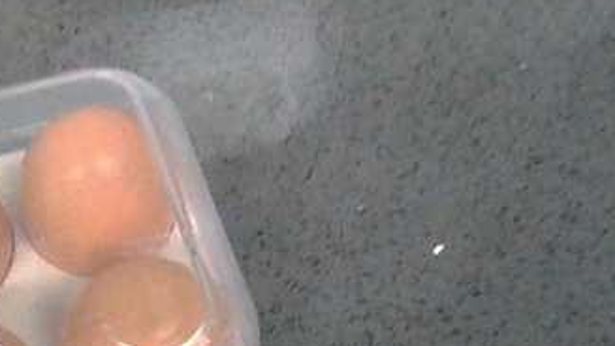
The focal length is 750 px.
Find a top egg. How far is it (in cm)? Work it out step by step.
Position in the image: (94, 196)
Edge pixels: (22, 214), (155, 165)
Size in the image = √((155 − 22)² + (214 − 165)²) = 142 px
Actual size ≈ 3.5 cm
Depth = focal length × actual size ÷ size in the image = 750 × 3.5 ÷ 142 = 18.5 cm
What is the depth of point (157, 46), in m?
0.29
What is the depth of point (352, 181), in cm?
26.2
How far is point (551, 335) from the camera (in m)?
0.23
